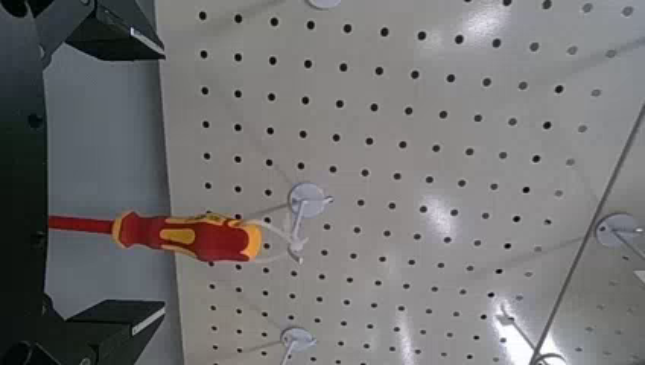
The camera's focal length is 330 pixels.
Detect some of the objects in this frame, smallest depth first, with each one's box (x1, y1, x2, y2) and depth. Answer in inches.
white pegboard: [157, 0, 645, 365]; 11.2 in
white pegboard hook: [595, 213, 645, 260]; 11.7 in
white pegboard hook: [288, 182, 333, 263]; 12.0 in
white pegboard hook: [281, 327, 316, 365]; 14.5 in

